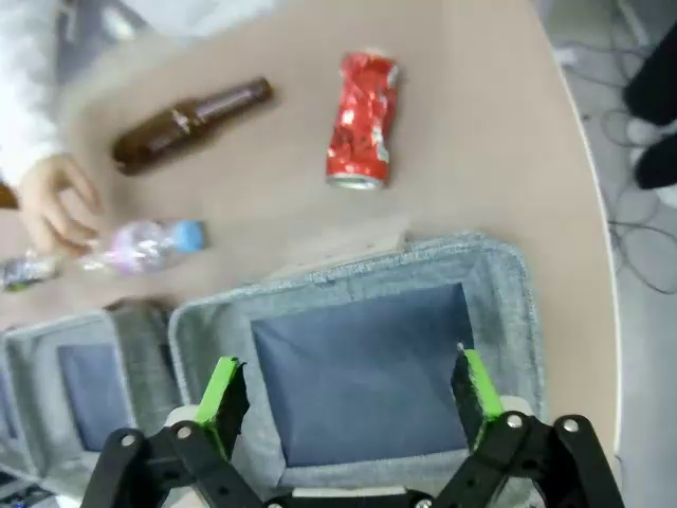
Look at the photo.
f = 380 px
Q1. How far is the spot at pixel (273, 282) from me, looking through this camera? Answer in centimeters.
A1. roughly 28.2 centimeters

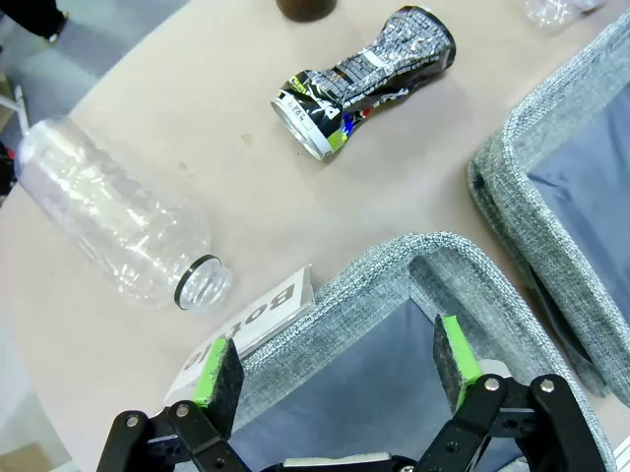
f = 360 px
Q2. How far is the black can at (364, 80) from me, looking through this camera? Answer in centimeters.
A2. roughly 21.4 centimeters

